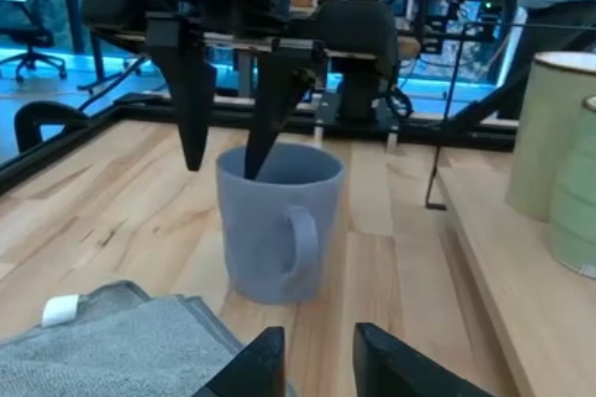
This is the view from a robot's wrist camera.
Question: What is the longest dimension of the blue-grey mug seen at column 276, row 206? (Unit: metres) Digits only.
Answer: 0.119

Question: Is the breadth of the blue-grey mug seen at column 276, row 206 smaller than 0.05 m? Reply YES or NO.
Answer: NO

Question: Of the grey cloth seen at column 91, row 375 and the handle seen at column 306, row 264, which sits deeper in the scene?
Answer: handle

